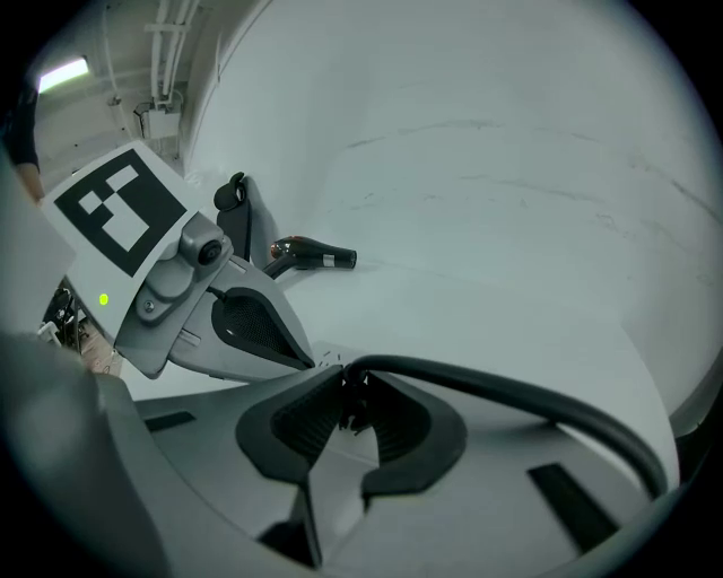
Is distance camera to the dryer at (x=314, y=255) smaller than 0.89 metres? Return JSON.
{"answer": true}
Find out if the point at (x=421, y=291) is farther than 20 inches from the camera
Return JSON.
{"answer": false}
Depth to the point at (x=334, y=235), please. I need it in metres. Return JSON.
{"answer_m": 0.508}
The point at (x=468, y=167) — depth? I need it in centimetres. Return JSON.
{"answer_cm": 24.7}
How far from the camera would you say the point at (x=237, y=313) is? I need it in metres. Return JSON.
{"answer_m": 0.116}
